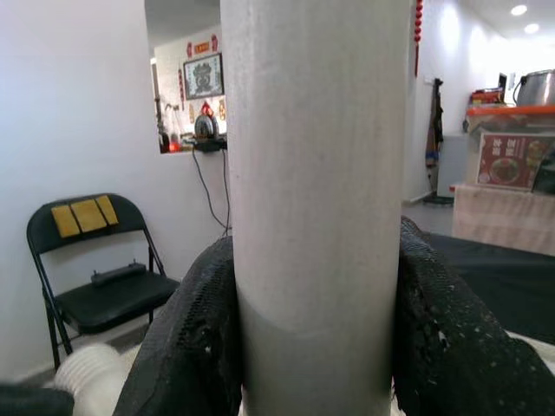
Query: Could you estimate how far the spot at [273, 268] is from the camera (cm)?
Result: 6.2 centimetres
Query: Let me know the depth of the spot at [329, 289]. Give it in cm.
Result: 6.0 centimetres
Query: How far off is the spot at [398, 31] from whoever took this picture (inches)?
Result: 2.3 inches
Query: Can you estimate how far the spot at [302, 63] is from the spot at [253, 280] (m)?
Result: 0.039 metres
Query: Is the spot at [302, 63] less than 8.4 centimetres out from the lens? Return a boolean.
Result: true
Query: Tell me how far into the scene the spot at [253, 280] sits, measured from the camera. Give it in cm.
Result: 6.5 centimetres
